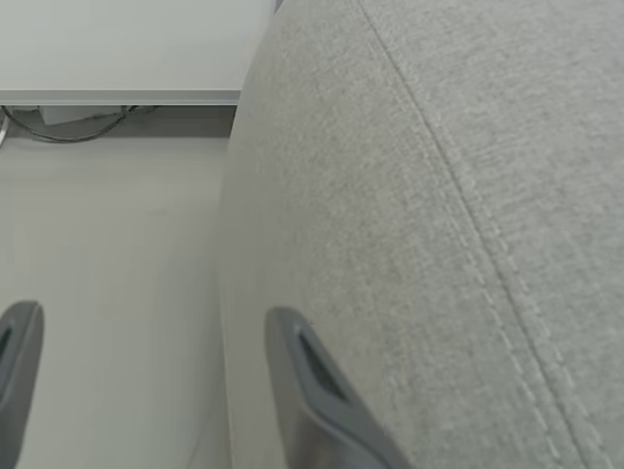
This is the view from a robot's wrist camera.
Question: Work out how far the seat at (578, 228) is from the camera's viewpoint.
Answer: 163mm

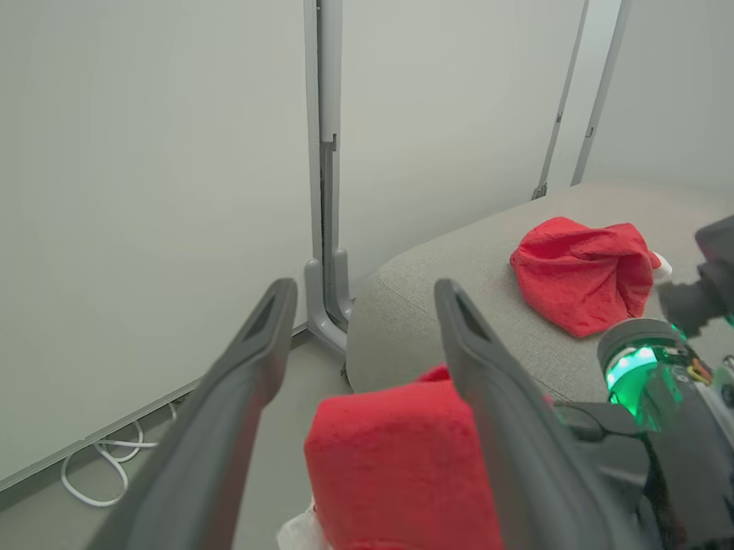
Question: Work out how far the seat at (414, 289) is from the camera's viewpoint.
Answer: 541mm

